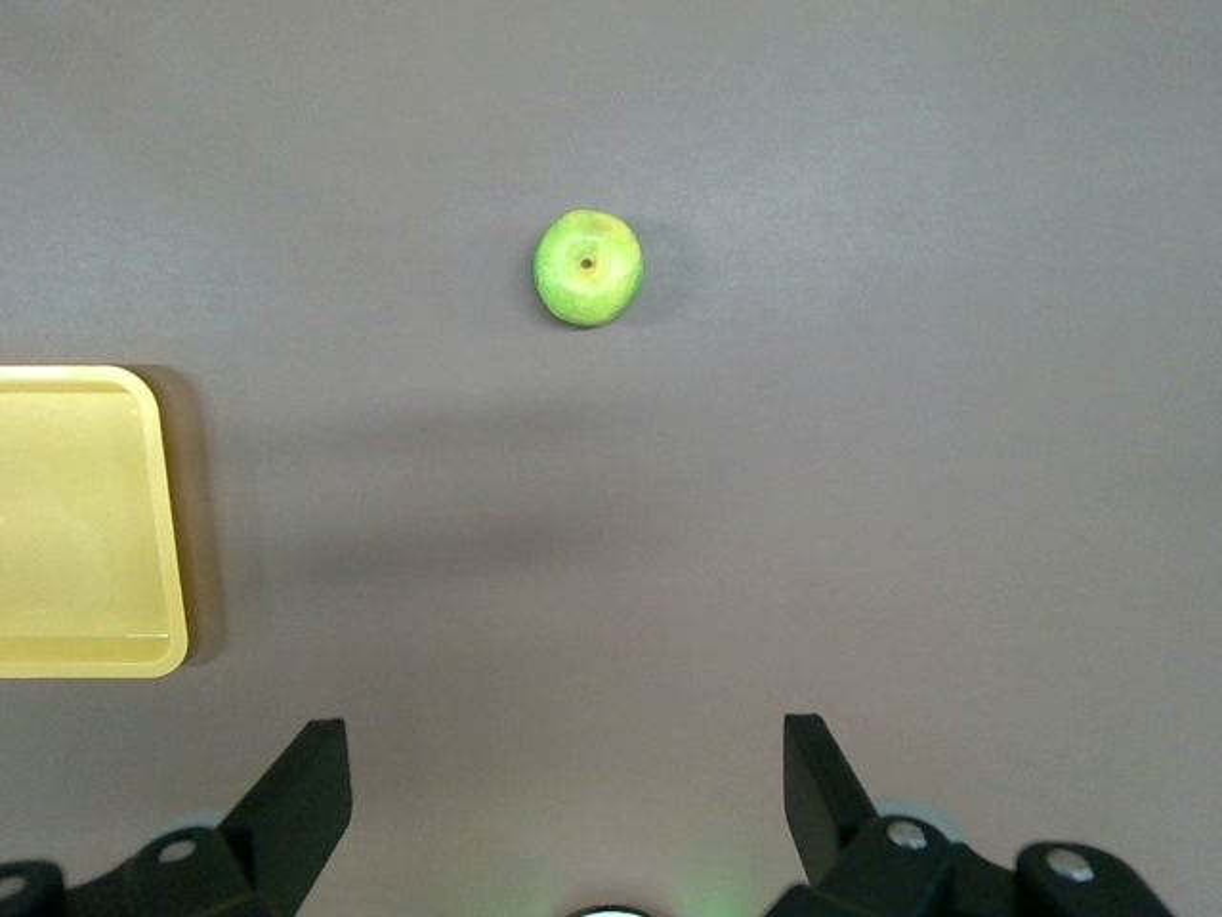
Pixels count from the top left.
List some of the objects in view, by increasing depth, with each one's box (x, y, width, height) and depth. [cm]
1. green apple: [533, 210, 110, 117]; 51.2 cm
2. yellow plastic tray: [0, 367, 187, 311]; 63.3 cm

